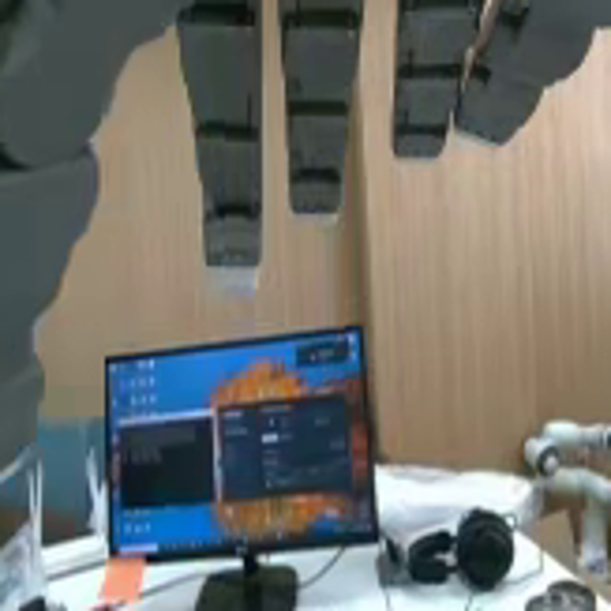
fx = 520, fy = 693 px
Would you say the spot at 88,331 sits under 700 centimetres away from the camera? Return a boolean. true
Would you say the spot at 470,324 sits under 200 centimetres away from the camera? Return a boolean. false
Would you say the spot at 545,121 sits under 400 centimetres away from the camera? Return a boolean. true
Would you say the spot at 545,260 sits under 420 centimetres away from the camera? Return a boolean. true
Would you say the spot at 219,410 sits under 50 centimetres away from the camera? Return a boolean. false
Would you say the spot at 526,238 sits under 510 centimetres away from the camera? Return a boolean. true
